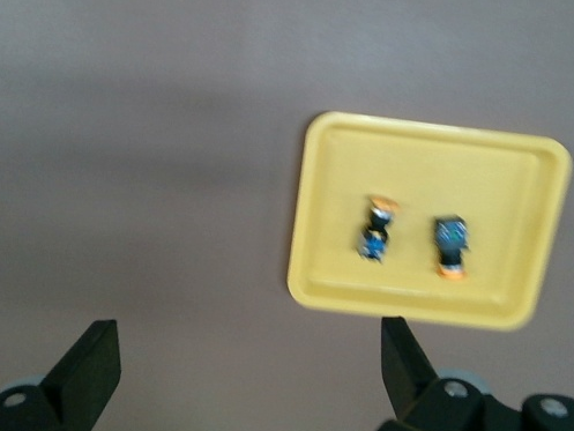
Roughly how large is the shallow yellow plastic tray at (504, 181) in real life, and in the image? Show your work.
True size ≈ 33.4 cm
Opposite edges: (297, 206), (552, 237)
Apparent size = √((552 - 297)² + (237 - 206)²) = 257 px
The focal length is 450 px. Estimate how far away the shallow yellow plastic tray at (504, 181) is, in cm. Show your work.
Distance = focal length × true size / apparent size = 450 × 33.4 / 257 = 58.5 cm
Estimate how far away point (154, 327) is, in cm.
64.2
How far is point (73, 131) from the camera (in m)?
0.585
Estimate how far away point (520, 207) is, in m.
0.596
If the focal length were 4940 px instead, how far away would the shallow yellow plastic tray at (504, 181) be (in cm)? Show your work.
Distance = focal length × true size / apparent size = 4940 × 33.4 / 257 = 642.0 cm
